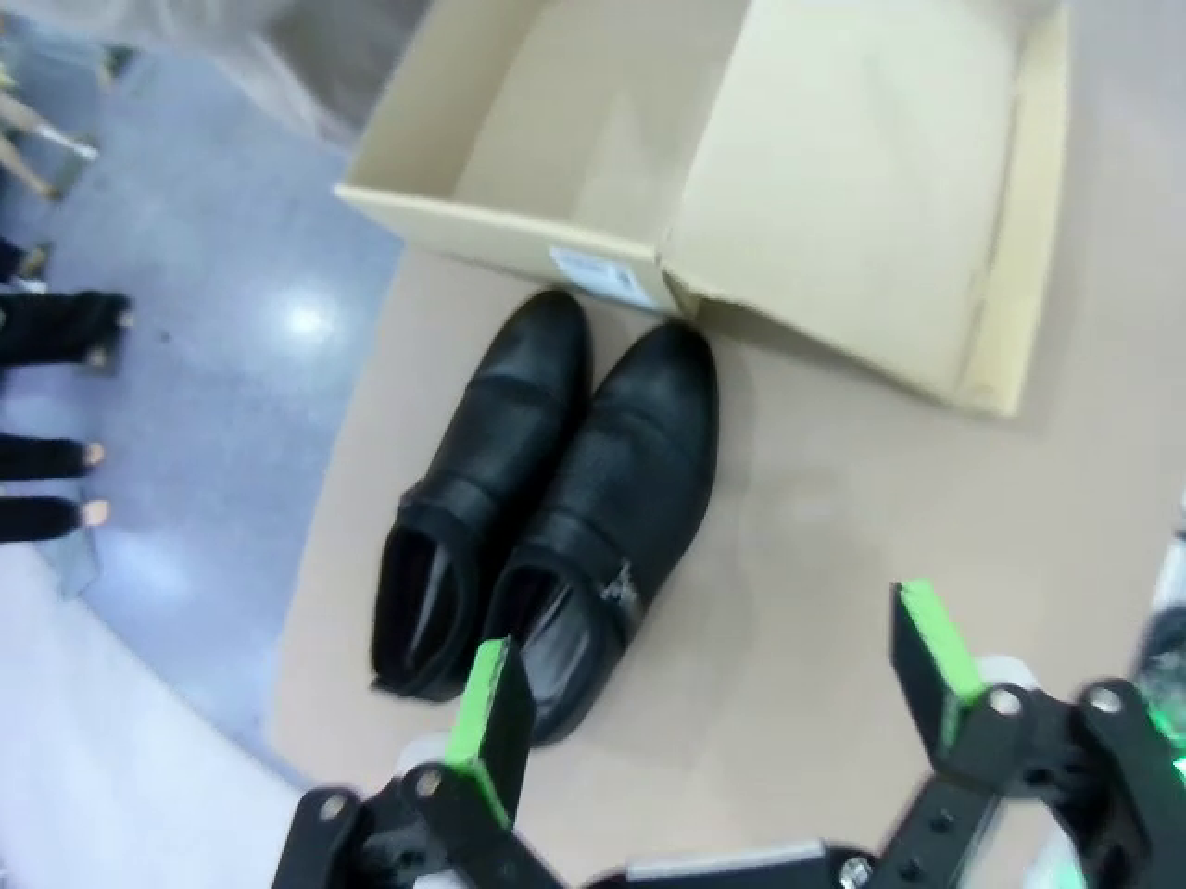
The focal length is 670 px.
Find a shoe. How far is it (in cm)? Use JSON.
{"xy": [616, 523], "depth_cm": 36.5}
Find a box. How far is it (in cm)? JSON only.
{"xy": [838, 167], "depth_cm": 31.8}
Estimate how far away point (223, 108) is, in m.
1.861
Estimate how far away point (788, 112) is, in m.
0.307
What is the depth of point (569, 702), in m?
0.357
